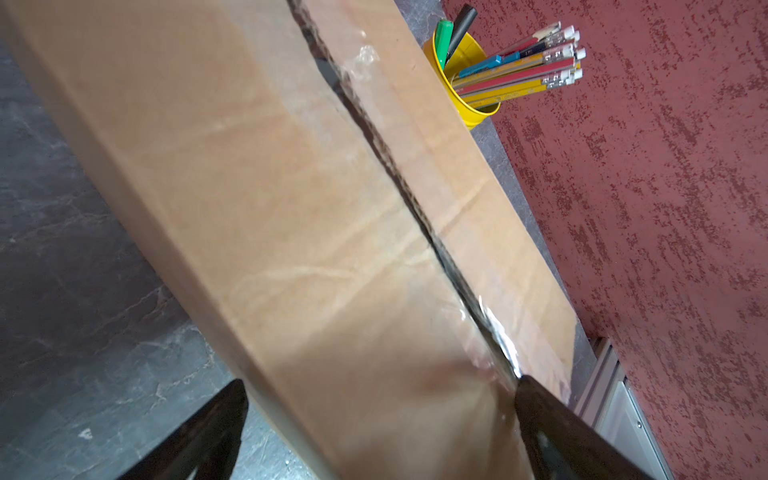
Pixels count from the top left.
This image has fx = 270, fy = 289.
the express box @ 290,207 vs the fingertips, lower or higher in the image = higher
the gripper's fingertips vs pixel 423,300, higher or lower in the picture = lower
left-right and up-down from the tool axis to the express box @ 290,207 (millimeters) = left 24, then up 61
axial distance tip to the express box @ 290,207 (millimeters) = 10
